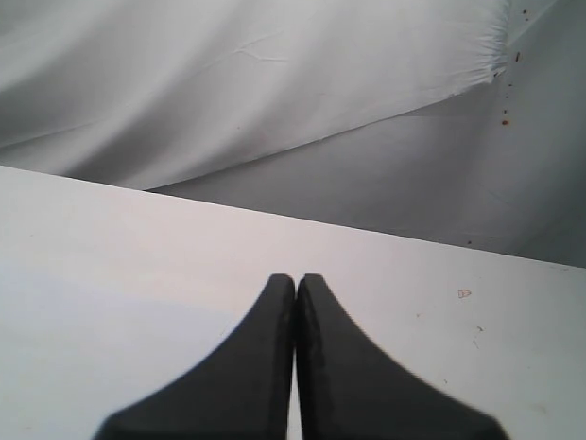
- ok so the surface at (568, 393) and the surface at (3, 28), which one is further away from the camera in this shot
= surface at (3, 28)
- ok so the surface at (390, 79) and the surface at (367, 253), which one is further away from the camera in this shot
= surface at (390, 79)
- ok so the surface at (206, 378) and the surface at (422, 100), which one is further away from the camera in this shot
= surface at (422, 100)
- Calculate the distance from the surface at (367, 253) to the surface at (568, 393). Give it in cm. Number only.
= 28.0
- How far is the surface at (390, 79) away from the surface at (206, 378) (cm)? Number only.
= 86.1
- What's the depth to the surface at (407, 339) (cm)? Number only.
= 47.7
- Tell me the distance between the surface at (422, 100) and the surface at (407, 339). Give it in cm. Number only.
= 52.7
